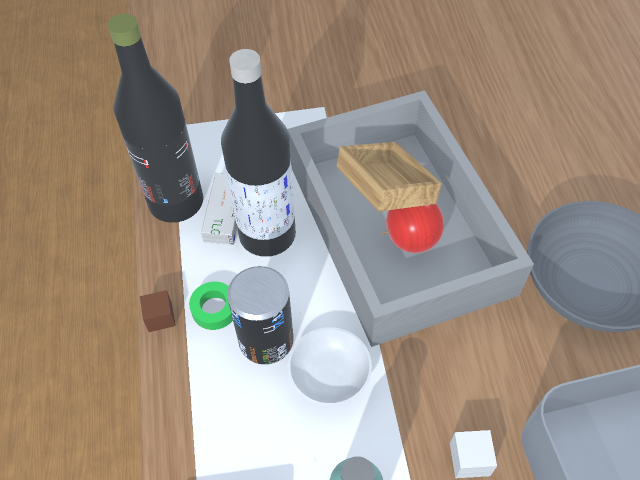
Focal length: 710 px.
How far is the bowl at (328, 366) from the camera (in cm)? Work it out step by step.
Actual size ≈ 9.5 cm
Endpoints: (288, 366), (371, 366)
Apparent size = 371 - 288 = 83 px
Distance from the camera = focal length * actual size / apparent size = 710 * 9.5 / 83 = 81.3 cm
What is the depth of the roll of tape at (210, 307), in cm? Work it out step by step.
Actual size ≈ 6.1 cm
Endpoints: (207, 282), (213, 329)
Apparent size = sqrt((213 - 207)^2 + (329 - 282)^2) = 47 px
Distance from the camera = focal length * actual size / apparent size = 710 * 6.1 / 47 = 92.1 cm
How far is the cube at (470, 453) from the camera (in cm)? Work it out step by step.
Actual size ≈ 4.5 cm
Endpoints: (452, 455), (494, 452)
Apparent size = sqrt((494 - 452)^2 + (455 - 452)^2) = 42 px
Distance from the camera = focal length * actual size / apparent size = 710 * 4.5 / 42 = 76.1 cm
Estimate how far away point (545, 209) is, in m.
0.96
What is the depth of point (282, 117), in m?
1.06
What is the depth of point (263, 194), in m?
0.81
